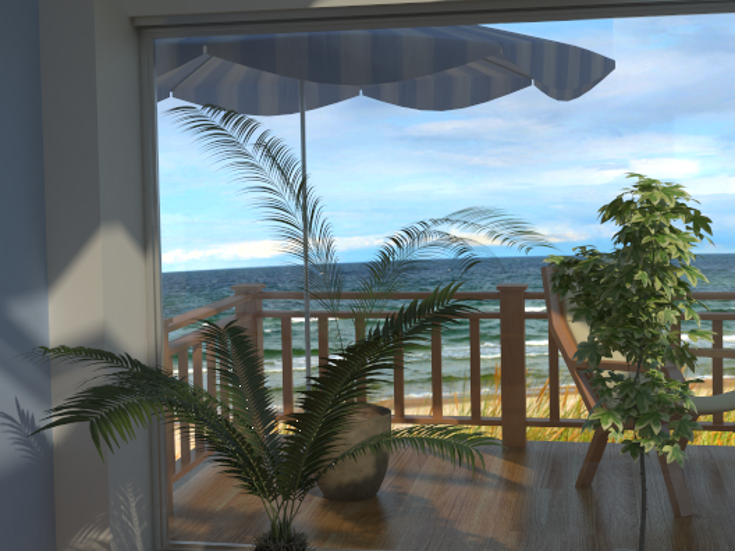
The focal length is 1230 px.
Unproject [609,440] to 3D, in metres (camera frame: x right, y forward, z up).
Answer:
(0.84, 4.32, -0.57)

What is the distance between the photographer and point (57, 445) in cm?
426

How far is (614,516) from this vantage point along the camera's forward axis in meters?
4.35

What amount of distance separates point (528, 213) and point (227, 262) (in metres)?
1.11

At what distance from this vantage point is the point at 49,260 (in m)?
4.20

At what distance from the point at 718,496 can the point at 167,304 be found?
2070 mm

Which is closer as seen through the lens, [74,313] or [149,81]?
[74,313]

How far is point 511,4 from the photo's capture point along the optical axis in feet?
13.7

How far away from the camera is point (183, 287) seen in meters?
4.57

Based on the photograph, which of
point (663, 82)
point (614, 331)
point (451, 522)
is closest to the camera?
point (614, 331)

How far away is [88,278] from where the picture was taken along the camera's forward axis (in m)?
4.18

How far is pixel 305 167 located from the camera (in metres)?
4.44

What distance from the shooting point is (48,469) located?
4226 millimetres

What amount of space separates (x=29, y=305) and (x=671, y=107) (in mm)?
2252

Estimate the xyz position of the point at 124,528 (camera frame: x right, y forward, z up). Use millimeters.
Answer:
(-857, 4380, -890)

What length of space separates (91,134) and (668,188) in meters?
1.93

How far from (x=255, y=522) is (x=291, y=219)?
44.6 inches

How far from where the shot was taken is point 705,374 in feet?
13.9

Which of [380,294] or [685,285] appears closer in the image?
[685,285]

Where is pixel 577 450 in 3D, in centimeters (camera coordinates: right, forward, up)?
(73, 435, -61)

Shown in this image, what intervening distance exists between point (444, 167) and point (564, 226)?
46 cm

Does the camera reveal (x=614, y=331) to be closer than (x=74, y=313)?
Yes

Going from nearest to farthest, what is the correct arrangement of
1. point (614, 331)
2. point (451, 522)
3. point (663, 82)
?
point (614, 331)
point (663, 82)
point (451, 522)
